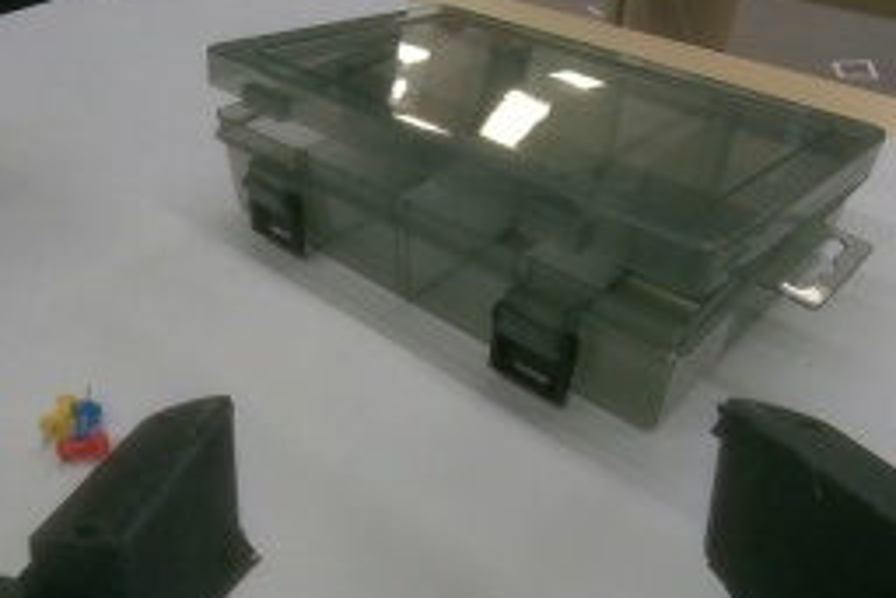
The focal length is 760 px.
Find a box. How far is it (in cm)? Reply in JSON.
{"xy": [551, 194], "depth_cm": 21.1}
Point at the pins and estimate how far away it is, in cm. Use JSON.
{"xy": [71, 424], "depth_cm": 22.5}
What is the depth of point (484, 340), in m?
0.24
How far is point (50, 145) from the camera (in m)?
0.36
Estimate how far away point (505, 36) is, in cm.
32.7
